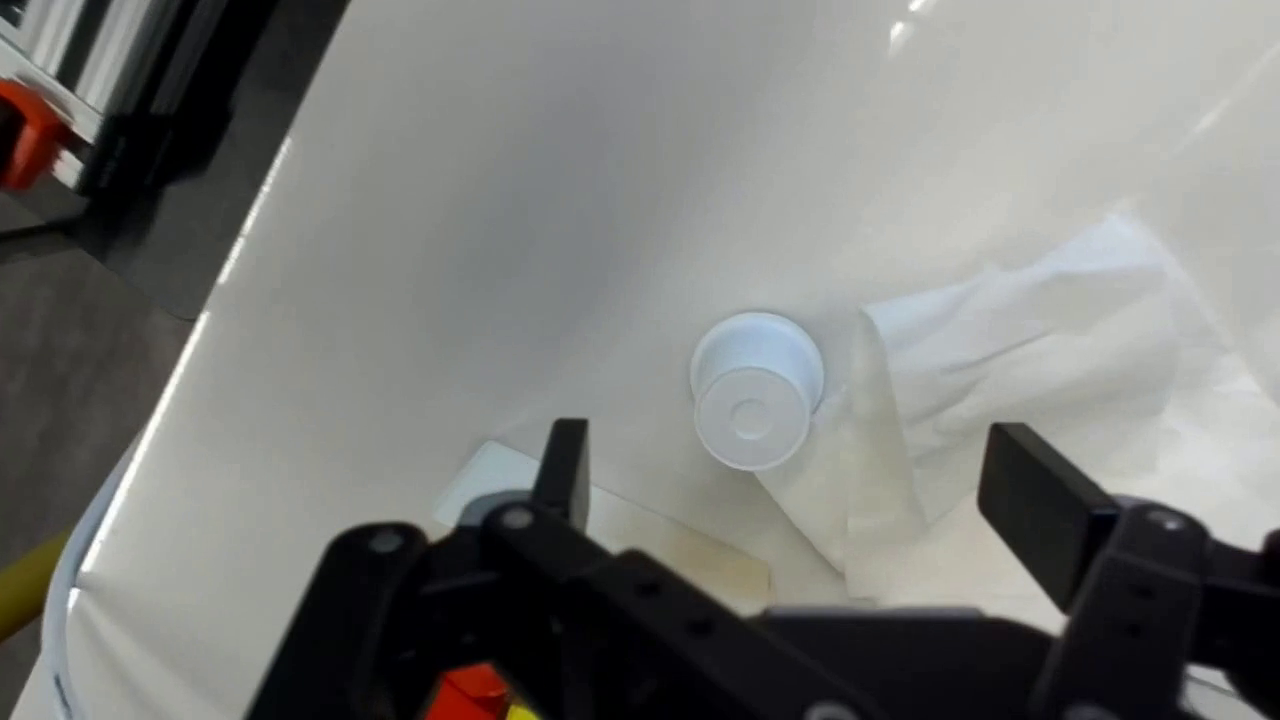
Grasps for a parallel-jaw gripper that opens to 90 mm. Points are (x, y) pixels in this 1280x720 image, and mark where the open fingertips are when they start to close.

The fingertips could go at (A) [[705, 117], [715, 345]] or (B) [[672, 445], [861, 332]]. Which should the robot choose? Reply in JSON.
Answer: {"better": "B", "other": "finger_hits_object"}

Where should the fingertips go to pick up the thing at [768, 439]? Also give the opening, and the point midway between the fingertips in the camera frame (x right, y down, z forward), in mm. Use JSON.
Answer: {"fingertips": [[667, 372], [850, 380]], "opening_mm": 67, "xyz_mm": [42, 5, 271]}

